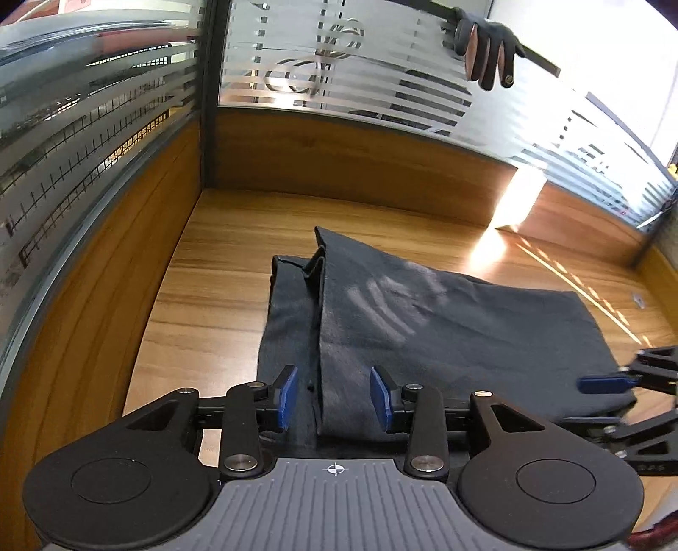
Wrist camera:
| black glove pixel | <487, 47> |
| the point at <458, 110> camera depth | 0.410m |
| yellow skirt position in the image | not in view |
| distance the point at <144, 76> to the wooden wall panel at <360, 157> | 0.325m |
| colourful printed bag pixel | no colourful printed bag visible |
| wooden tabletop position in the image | <220, 271> |
